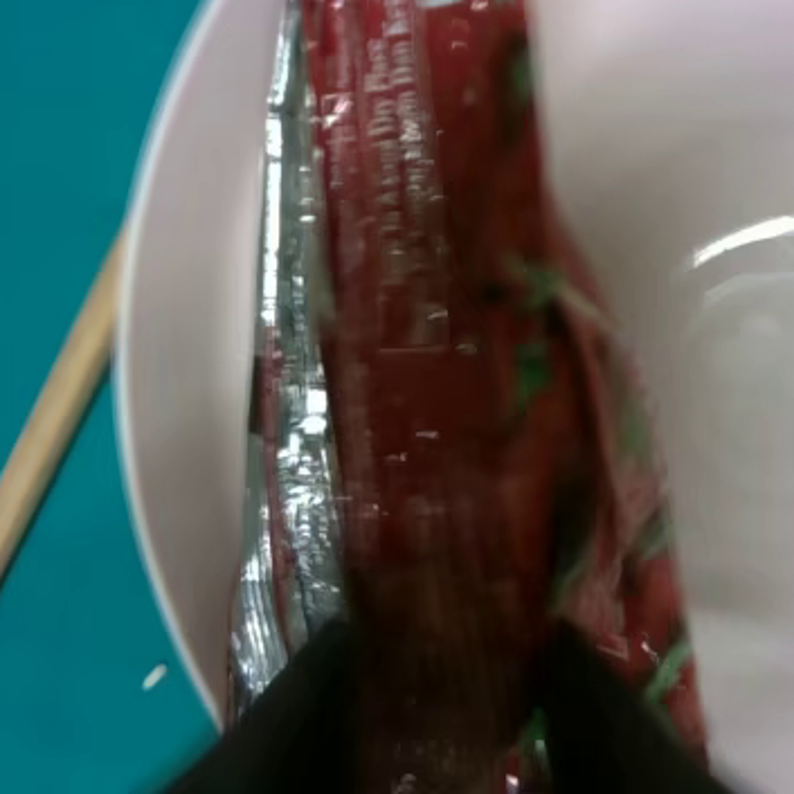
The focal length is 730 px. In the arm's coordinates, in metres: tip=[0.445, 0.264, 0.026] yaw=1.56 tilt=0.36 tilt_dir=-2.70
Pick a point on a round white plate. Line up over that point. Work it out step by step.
Round white plate: pixel (770, 111)
Where the gripper would land: (444, 653)
Error right in the picture ≈ 0.041 m
Error up in the picture ≈ 0.072 m
Picture right, in the arm's axes = (cos(yaw), sin(yaw)) = (cos(1.56), sin(1.56)) = (0.011, 1.000)
Picture up, in the arm's axes = (-sin(yaw), cos(yaw)) = (-1.000, 0.011)
Move = error right * picture right + error up * picture up = 0.041 * (0.011, 1.000) + 0.072 * (-1.000, 0.011) = (-0.072, 0.042) m
Target = tip + move = (0.445, 0.264) + (-0.072, 0.042) = (0.373, 0.306) m
Length of the move = sqrt((-0.072)^2 + 0.042^2) = 0.083 m
Already lined up (within 0.02 m)? 0.083 >= 0.02, so no
